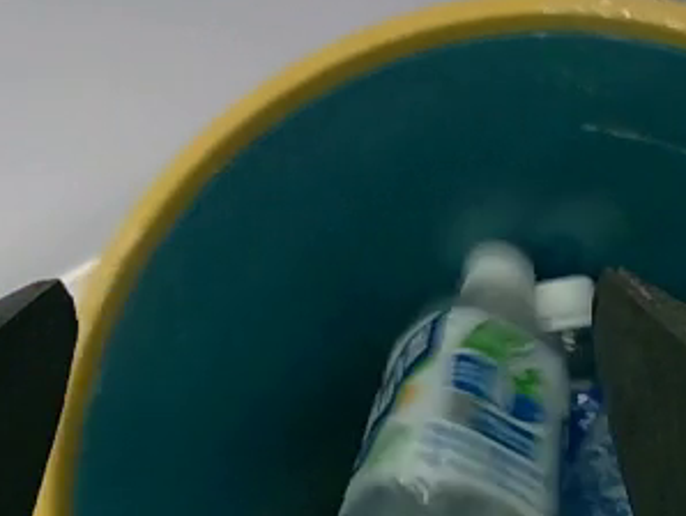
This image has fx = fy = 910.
**Question:** How much distance separates the camera from the spot at pixel column 408, row 243?
**Answer:** 13.7 inches.

**Question:** How far is the spot at pixel column 374, row 243 from me, looking through this camera?
**Answer:** 13.4 inches.

**Question:** Can you estimate how far the spot at pixel column 58, row 194 is from the spot at pixel column 302, row 123?
**Answer:** 13.8 inches.

